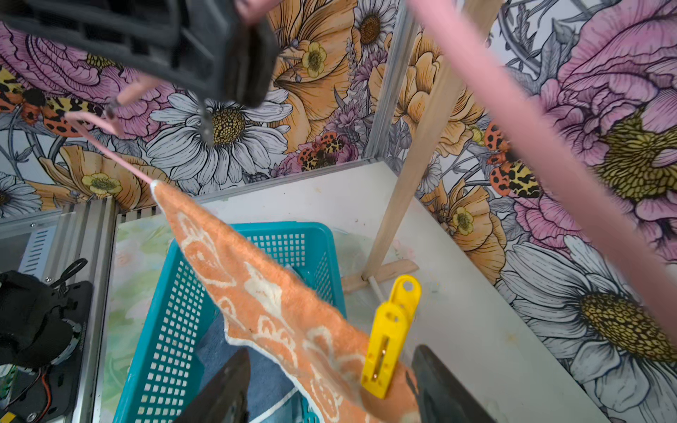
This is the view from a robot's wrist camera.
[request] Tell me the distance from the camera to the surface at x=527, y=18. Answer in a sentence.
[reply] The surface at x=527, y=18 lies at roughly 0.362 meters from the camera.
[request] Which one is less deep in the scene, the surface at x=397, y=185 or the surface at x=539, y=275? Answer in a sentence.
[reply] Between the surface at x=397, y=185 and the surface at x=539, y=275, the one more in the foreground is the surface at x=397, y=185.
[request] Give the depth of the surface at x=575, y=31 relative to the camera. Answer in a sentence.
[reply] The surface at x=575, y=31 appears at a camera distance of 0.321 meters.
